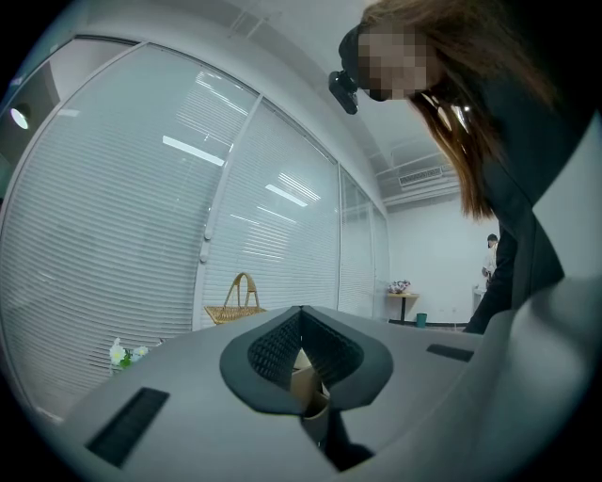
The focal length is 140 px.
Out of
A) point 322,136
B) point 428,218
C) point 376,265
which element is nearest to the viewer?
point 322,136

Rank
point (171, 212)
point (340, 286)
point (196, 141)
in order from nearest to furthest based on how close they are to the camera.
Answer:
point (171, 212) → point (196, 141) → point (340, 286)

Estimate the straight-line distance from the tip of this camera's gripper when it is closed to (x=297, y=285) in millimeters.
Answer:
813

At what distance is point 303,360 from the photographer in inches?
16.62

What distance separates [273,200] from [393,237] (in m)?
3.059

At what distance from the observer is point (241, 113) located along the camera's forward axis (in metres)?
0.716

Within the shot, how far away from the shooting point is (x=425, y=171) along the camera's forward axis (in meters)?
2.320

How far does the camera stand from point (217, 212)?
58.6 cm

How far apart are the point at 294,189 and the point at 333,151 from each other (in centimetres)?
96.6

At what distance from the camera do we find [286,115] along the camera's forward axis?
0.983m

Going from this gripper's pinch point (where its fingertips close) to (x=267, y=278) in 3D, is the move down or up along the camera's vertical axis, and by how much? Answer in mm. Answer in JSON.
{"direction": "down", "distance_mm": 155}

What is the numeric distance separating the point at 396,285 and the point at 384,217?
4.695ft

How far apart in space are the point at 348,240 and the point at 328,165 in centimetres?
82.5

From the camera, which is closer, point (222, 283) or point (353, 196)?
point (222, 283)

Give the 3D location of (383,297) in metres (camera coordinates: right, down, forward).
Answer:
(1.416, 0.989, 2.149)

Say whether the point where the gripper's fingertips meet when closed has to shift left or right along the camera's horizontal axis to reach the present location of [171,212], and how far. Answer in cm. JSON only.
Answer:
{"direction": "left", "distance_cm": 53.5}

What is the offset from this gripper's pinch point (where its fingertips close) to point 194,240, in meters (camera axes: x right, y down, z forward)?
(-0.458, -0.050, 0.408)

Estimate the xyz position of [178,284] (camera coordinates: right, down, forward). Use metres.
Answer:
(-0.488, 0.180, 0.448)

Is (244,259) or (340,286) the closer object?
(244,259)

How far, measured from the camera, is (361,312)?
1483 mm

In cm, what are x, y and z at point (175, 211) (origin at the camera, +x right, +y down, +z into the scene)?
(-51.7, -11.7, 46.8)

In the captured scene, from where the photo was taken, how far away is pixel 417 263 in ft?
8.025

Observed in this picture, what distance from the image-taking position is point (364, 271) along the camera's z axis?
163.4cm

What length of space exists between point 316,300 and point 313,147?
54.29 inches

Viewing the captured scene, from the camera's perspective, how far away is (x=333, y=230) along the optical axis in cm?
126.4

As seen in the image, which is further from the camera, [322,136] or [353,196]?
[353,196]

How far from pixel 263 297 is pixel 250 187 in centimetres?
59.8
